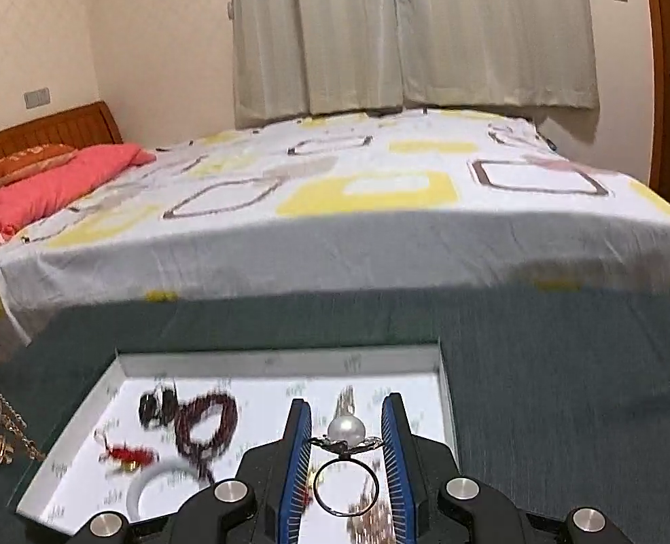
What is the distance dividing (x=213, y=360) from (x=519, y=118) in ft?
5.54

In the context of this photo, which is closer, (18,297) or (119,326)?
(119,326)

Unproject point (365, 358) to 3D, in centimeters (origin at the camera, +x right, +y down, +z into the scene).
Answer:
(2.6, 7.4, 34.8)

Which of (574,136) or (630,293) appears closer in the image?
(630,293)

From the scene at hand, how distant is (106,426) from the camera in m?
0.33

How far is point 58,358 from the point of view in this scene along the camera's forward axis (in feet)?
1.53

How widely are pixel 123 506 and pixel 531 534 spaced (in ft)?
0.99

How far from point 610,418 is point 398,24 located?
69.76 inches

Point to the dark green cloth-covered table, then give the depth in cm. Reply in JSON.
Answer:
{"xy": [613, 430], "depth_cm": 24.7}

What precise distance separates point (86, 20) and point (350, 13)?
60.75 inches

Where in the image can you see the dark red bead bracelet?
(206, 424)

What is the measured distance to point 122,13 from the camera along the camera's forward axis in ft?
5.75

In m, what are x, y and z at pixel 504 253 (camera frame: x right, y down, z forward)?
(0.210, -0.025, 0.489)

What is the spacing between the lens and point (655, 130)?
152.8 centimetres

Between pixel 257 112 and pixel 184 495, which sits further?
pixel 257 112

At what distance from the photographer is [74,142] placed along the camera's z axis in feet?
5.81

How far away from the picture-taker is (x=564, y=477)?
0.23 metres

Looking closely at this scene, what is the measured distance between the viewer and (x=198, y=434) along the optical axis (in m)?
0.31

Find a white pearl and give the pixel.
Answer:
[345, 468]

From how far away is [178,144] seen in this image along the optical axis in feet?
6.52
